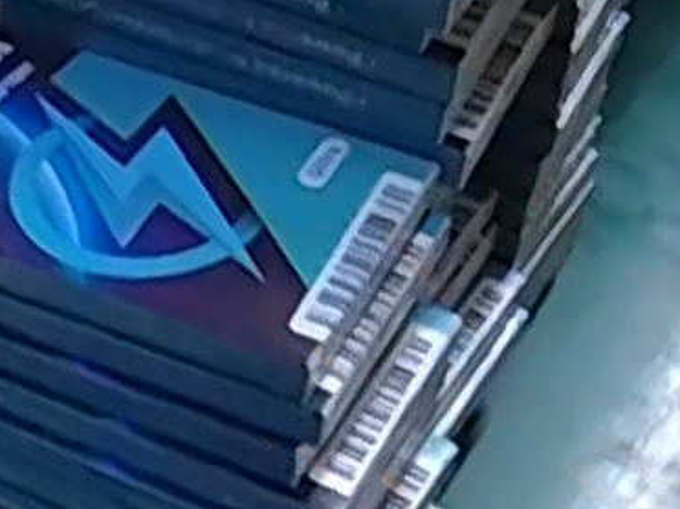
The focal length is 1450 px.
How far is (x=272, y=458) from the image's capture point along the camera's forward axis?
1.072 feet

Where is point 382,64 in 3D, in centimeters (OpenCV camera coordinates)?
(1.0, -4.6, 35.1)

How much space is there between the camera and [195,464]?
1.108ft

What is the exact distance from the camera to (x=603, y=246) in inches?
22.28

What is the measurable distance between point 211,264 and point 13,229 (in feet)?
0.150

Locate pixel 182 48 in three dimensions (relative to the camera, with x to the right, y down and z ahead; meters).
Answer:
(-0.040, -0.053, 0.374)

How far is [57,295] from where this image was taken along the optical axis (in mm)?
328

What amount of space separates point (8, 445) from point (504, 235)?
174 millimetres

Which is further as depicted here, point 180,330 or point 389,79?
point 389,79

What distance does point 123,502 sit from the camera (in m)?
0.355

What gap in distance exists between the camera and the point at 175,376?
32.8cm

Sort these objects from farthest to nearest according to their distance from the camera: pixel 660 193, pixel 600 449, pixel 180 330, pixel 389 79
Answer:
pixel 660 193, pixel 600 449, pixel 389 79, pixel 180 330

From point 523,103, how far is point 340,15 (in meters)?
0.102

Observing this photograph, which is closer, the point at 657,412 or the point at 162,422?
the point at 162,422

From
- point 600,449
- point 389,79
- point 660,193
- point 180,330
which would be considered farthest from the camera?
point 660,193

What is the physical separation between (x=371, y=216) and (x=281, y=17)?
0.176 ft

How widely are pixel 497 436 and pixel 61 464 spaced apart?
165 millimetres

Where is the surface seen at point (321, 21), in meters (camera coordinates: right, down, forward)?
(-0.004, -0.055, 0.346)

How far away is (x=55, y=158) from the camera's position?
1.150 feet

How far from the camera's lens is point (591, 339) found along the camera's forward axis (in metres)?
0.520

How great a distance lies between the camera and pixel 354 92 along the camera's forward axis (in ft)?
1.183

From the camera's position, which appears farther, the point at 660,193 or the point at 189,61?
the point at 660,193

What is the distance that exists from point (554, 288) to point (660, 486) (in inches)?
3.69
